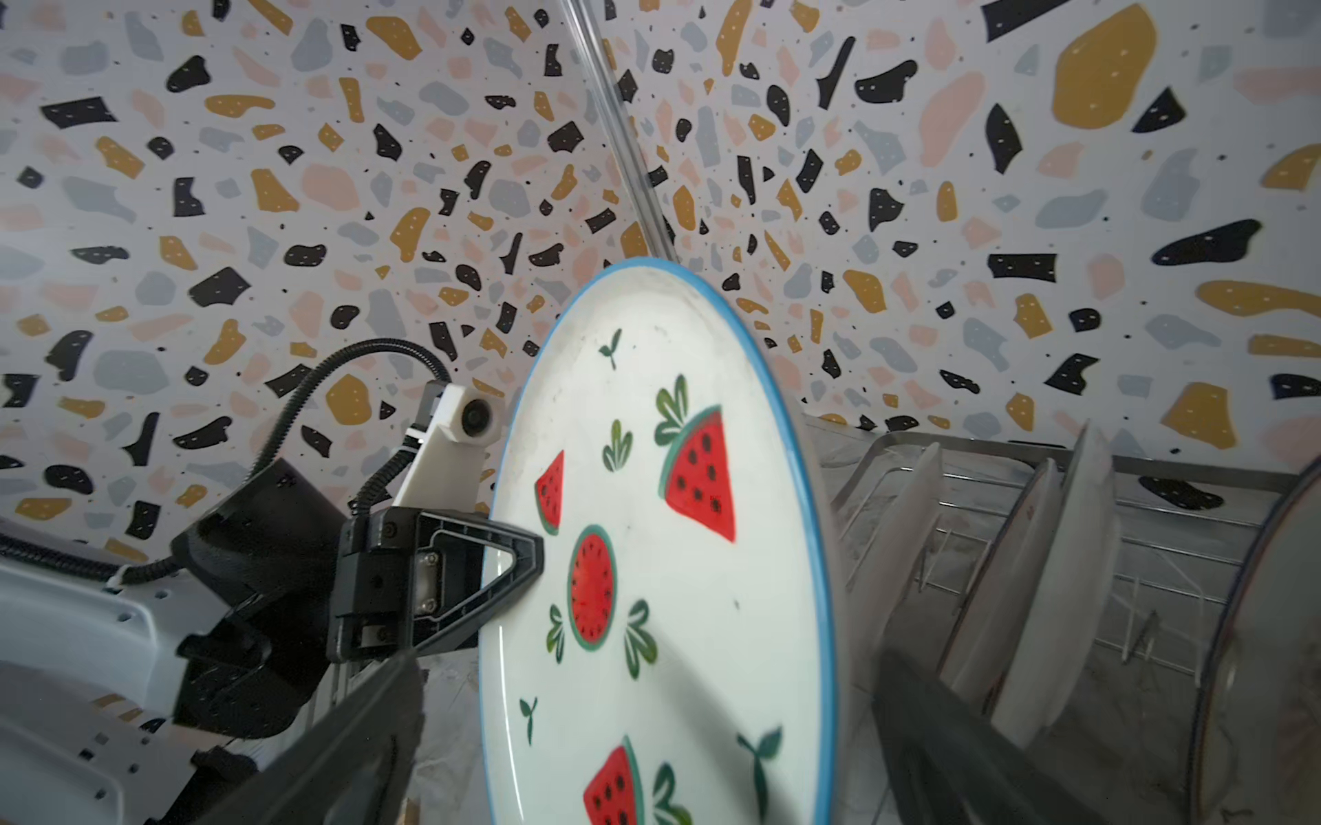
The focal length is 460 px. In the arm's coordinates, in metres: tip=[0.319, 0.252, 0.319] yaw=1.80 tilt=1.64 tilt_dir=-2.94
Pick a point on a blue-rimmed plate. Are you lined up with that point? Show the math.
Blue-rimmed plate: at (662, 683)
Going straight down, the gripper lands at: (692, 768)
Gap right in the picture ≈ -0.005 m
Gap up in the picture ≈ 0.022 m
Picture right, in the arm's axes = (cos(yaw), sin(yaw)) = (cos(1.80), sin(1.80)) = (-0.227, 0.974)
Picture up, in the arm's axes = (-sin(yaw), cos(yaw)) = (-0.974, -0.227)
Move = gap right × picture right + gap up × picture up = -0.005 × (-0.227, 0.974) + 0.022 × (-0.974, -0.227) = (-0.020, -0.010) m
New position = tip + move = (0.319, 0.252) + (-0.020, -0.010) = (0.299, 0.242) m
Distance to move = √((-0.020)² + (-0.010)²) = 0.022 m
Lined up (within 0.02 m)? 0.022 ≥ 0.02, so no
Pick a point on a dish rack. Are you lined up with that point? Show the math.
Dish rack: at (1112, 749)
Going straight down, the gripper lands at: (692, 768)
Gap right in the picture ≈ 0.198 m
Gap up in the picture ≈ 0.116 m
Picture right, in the arm's axes = (cos(yaw), sin(yaw)) = (cos(1.80), sin(1.80)) = (-0.227, 0.974)
Picture up, in the arm's axes = (-sin(yaw), cos(yaw)) = (-0.974, -0.227)
Move = gap right × picture right + gap up × picture up = 0.198 × (-0.227, 0.974) + 0.116 × (-0.974, -0.227) = (-0.158, 0.167) m
New position = tip + move = (0.319, 0.252) + (-0.158, 0.167) = (0.161, 0.419) m
Distance to move = √((-0.158)² + 0.167²) = 0.230 m
Lined up (within 0.02 m)? 0.230 ≥ 0.02, so no
